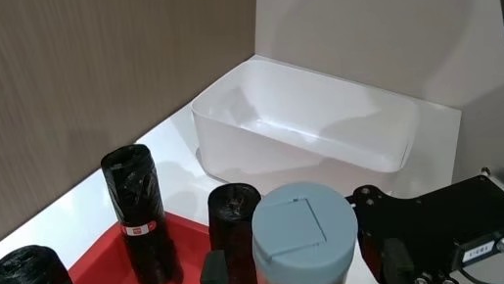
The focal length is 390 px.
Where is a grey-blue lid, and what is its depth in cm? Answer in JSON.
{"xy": [303, 221], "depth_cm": 17.6}
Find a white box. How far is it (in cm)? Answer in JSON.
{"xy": [278, 123], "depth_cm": 70.0}
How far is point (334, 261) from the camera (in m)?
0.161
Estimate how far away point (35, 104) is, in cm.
45.5
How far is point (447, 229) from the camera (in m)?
0.223
